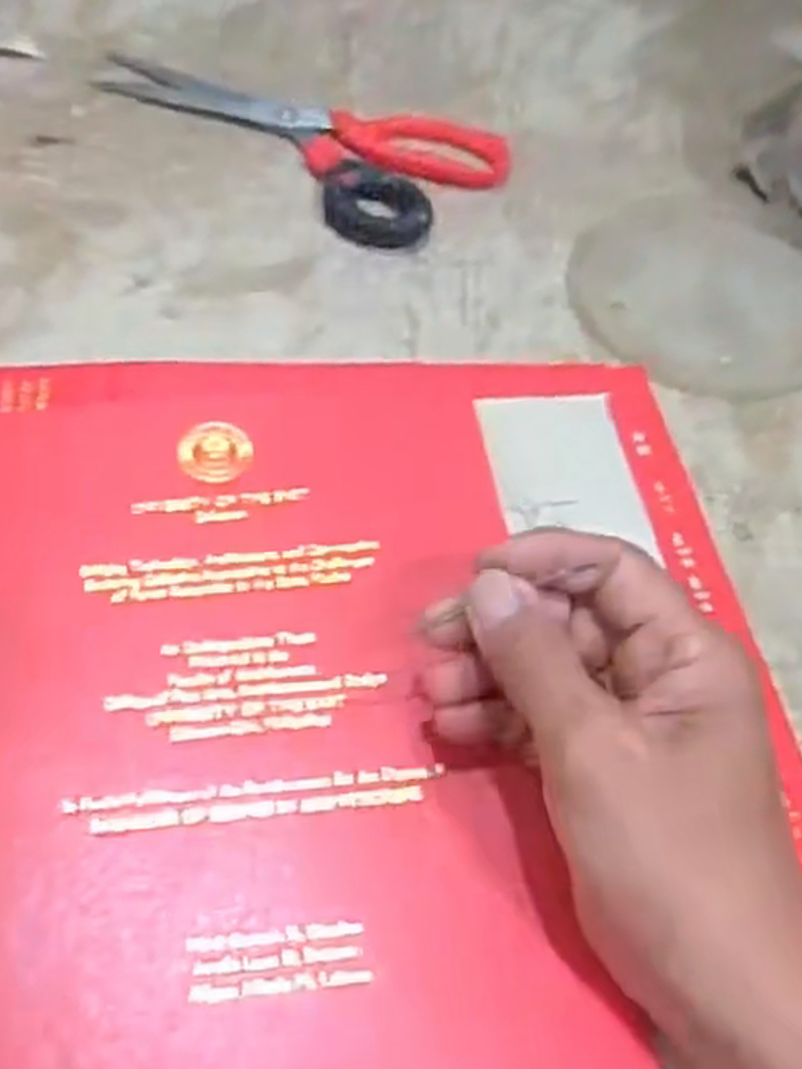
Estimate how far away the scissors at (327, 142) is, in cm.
55.7
